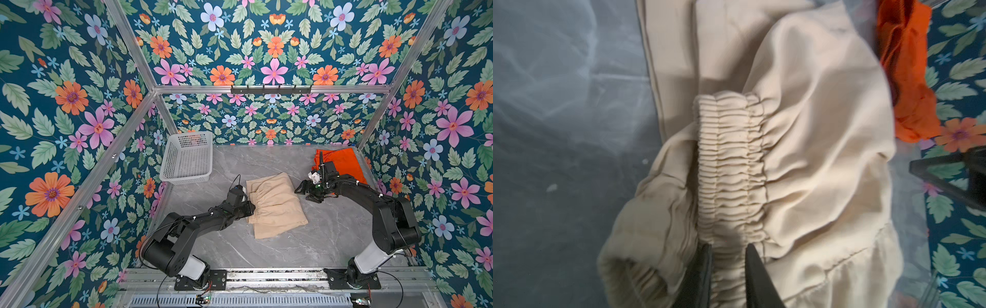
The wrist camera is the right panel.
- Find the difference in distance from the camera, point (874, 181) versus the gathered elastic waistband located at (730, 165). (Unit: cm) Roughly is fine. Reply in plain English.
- Point (874, 181) is farther by 6cm.
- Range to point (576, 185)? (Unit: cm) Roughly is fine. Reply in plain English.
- I'd say 8cm.
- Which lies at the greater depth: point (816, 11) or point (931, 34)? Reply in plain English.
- That would be point (931, 34).
